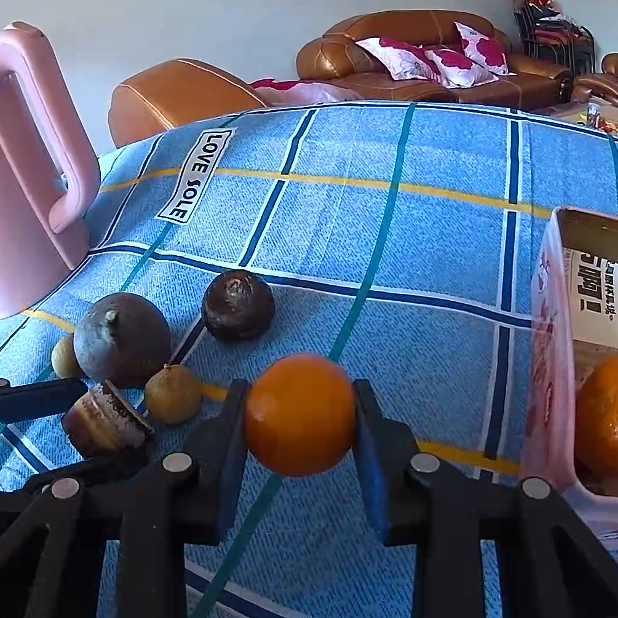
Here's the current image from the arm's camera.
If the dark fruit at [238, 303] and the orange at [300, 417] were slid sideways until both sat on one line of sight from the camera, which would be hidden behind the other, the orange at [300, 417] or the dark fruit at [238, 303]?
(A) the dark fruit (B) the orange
A
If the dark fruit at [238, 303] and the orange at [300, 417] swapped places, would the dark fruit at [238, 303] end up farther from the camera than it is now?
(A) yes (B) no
B
